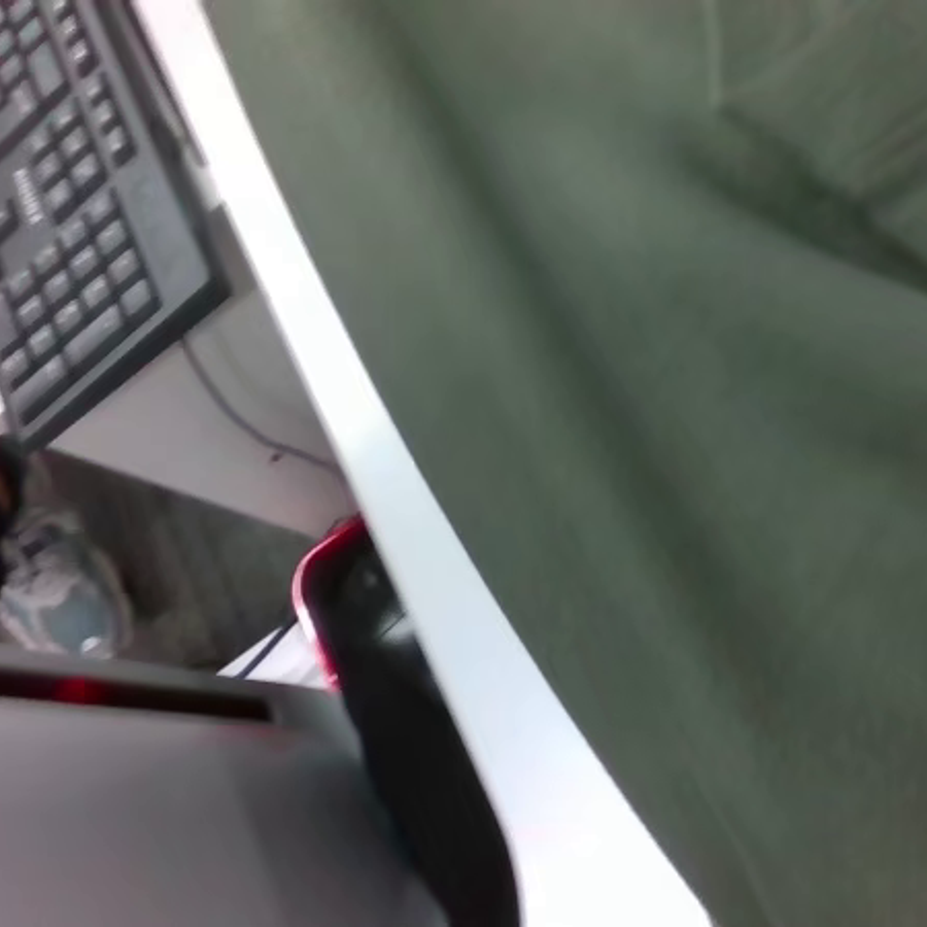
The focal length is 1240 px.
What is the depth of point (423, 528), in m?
0.27
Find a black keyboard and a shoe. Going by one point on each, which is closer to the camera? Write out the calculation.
Black keyboard: at (31, 93), depth ≈ 60.9 cm
Shoe: at (62, 602), depth ≈ 112.5 cm
Compare the depths: 60.9 < 112.5
Answer: black keyboard
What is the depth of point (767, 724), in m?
0.23
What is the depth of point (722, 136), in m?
0.26
